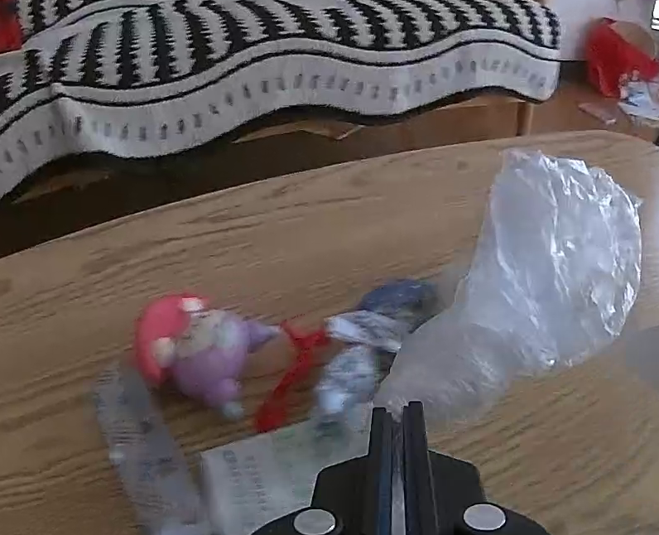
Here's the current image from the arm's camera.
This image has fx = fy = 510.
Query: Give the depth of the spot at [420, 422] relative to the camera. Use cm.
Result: 10.8
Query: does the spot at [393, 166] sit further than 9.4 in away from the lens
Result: Yes.
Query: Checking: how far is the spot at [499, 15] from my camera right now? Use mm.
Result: 958
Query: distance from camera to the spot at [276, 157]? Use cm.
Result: 95.7
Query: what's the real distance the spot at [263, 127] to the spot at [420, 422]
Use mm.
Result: 850
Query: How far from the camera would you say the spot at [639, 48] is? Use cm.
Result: 183.9
